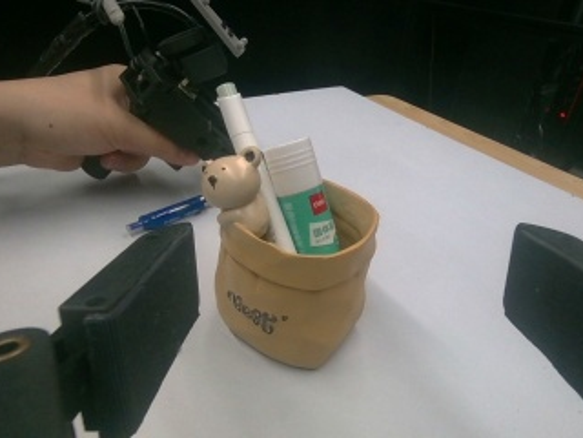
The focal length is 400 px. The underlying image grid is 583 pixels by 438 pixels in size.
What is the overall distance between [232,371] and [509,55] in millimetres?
1542

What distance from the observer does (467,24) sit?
1.27 metres

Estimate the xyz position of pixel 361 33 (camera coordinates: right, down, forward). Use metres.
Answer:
(0.243, -0.639, 1.352)

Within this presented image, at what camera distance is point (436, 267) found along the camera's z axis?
28.2 cm

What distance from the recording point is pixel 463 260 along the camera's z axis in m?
0.29

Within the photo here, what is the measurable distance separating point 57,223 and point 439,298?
0.929 ft

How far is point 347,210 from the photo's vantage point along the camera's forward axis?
0.21 m

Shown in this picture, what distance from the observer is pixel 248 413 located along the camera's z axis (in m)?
0.19

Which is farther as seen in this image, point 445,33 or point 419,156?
point 445,33

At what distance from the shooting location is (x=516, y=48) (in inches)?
52.66

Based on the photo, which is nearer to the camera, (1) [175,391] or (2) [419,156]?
(1) [175,391]

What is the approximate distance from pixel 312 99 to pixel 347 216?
1.392 feet

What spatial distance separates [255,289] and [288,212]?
0.04 m

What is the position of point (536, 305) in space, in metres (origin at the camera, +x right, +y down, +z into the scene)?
(0.053, 0.019, 0.083)

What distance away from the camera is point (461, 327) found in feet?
0.77

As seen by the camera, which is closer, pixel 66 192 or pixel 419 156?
pixel 66 192

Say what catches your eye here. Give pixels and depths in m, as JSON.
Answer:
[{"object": "pouch", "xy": [297, 291], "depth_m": 0.176}, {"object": "white marker", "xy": [237, 119], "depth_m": 0.204}, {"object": "glue stick", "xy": [303, 196], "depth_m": 0.199}]

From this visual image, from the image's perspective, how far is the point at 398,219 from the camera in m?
0.33
